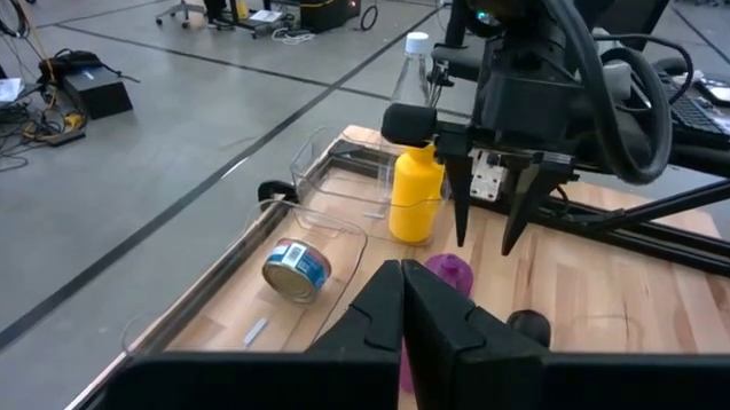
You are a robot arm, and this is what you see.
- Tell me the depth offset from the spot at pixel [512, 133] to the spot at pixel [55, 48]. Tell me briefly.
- Roughly 11.3 feet.
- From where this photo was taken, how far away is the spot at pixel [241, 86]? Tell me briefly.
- Depth: 10.4 feet.
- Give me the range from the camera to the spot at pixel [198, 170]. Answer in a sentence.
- I'd estimate 7.3 feet.
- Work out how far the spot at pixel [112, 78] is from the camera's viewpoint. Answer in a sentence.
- The camera is 8.9 feet from the spot at pixel [112, 78].
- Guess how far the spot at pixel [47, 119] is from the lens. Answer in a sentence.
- Its depth is about 8.4 feet.
